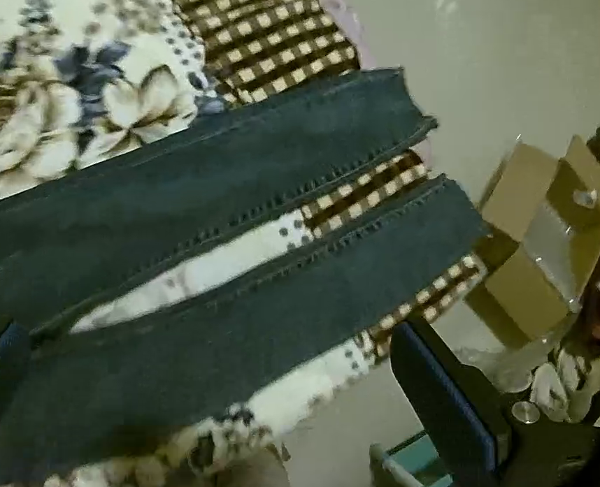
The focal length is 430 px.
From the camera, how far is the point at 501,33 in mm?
1204

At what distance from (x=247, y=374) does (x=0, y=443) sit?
26.2 centimetres

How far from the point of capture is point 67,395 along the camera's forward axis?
0.341 m

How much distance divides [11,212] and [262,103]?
0.270m

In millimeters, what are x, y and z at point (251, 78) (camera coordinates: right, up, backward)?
(-45, 165, -410)

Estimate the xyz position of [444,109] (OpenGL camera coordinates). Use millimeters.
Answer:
(405, 348, -1090)

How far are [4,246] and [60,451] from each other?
21.0cm

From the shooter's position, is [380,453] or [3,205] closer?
[3,205]

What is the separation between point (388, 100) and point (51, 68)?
0.364 meters

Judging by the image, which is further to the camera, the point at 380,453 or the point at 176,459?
the point at 380,453

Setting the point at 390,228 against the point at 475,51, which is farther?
the point at 475,51

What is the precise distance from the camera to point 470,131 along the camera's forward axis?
43.19 inches

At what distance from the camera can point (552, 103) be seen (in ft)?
3.924

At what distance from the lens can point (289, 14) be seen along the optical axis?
430mm

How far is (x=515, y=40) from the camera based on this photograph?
1212 millimetres

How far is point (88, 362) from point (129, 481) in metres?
0.131

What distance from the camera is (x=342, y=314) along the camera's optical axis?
0.412m

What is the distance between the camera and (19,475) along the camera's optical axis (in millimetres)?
322

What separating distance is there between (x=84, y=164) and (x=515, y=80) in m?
1.282

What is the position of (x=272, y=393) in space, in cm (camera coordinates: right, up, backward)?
(-2.2, -14.5, -40.0)

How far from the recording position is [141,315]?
365 mm
